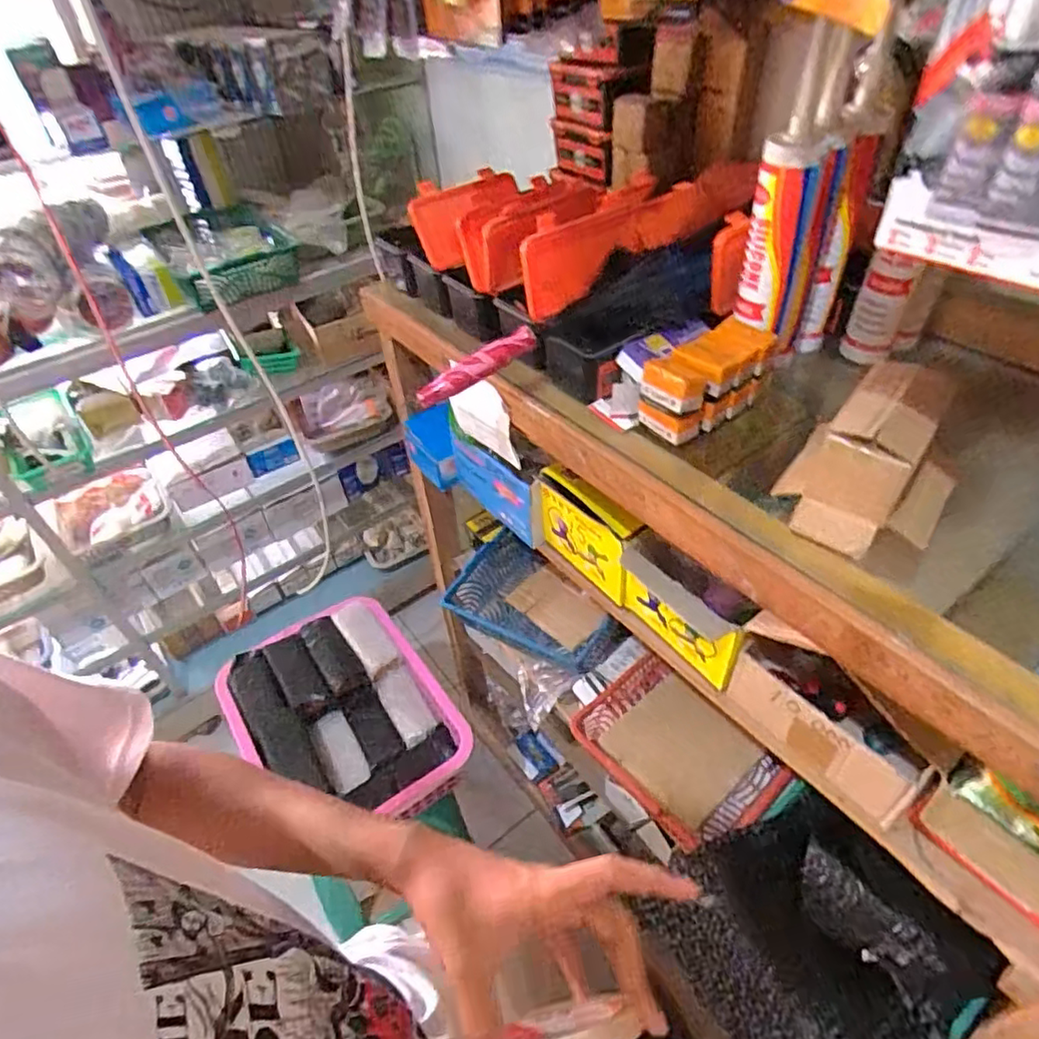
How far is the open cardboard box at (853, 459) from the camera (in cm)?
47.6
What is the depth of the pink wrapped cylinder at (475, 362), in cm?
57.1
